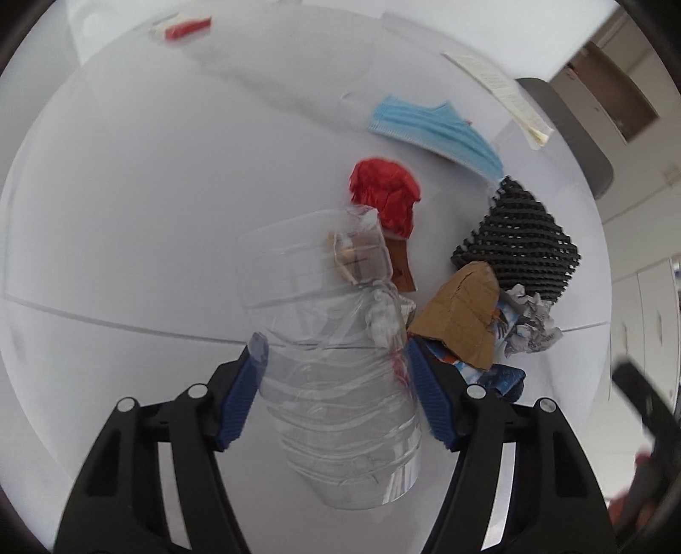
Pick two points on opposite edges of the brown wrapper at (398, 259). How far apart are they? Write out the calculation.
Physical size: about 4.4 cm
Endpoints: (395, 238), (405, 293)
Size in pixels = sqrt((405 - 395)^2 + (293 - 238)^2) = 56 px
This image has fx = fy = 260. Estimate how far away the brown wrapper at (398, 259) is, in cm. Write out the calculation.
Distance from the camera = focal length * physical size / size in pixels = 260 * 4.4 / 56 = 20.4 cm
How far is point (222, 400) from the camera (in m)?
0.071
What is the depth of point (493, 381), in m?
0.169
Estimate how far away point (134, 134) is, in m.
0.182
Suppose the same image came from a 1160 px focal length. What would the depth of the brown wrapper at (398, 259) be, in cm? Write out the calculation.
Distance from the camera = focal length * physical size / size in pixels = 1160 * 4.4 / 56 = 91.1 cm
